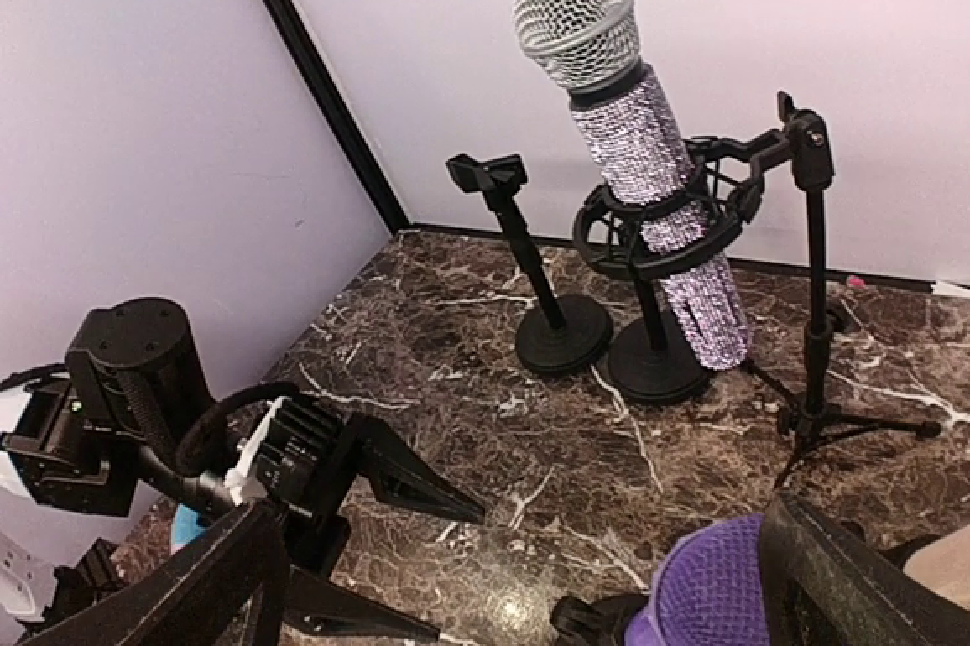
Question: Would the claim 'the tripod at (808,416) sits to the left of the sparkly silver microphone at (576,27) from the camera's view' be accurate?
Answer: No.

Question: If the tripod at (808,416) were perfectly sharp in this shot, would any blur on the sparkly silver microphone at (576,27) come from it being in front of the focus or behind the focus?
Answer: In front of the focus.

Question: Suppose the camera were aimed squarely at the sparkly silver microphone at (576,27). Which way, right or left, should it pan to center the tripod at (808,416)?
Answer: Right.

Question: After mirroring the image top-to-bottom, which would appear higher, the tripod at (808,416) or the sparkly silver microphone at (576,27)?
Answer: The tripod.

